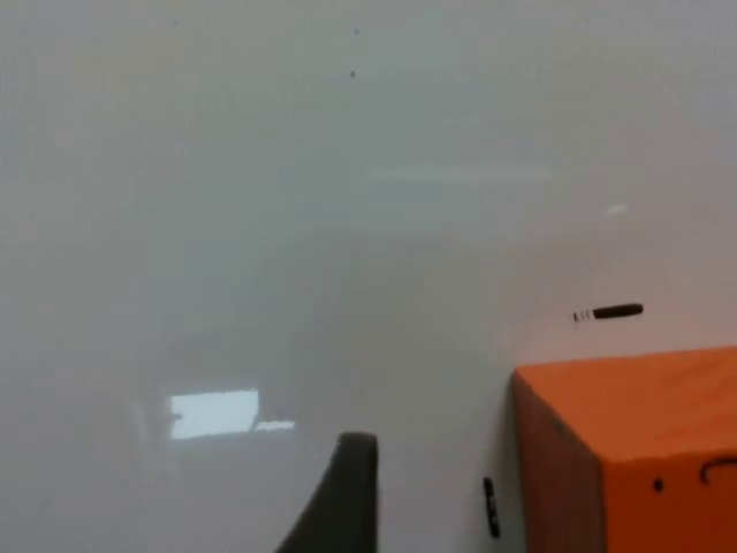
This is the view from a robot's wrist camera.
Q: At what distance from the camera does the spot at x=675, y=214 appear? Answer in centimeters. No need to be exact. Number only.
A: 14
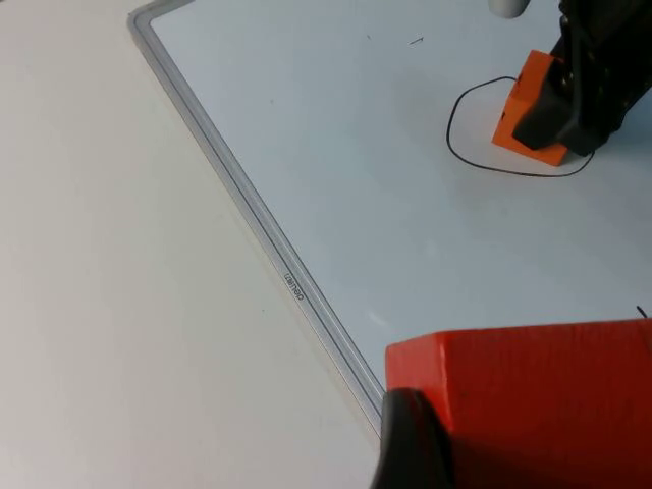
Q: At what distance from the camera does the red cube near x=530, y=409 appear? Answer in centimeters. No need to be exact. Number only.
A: 11
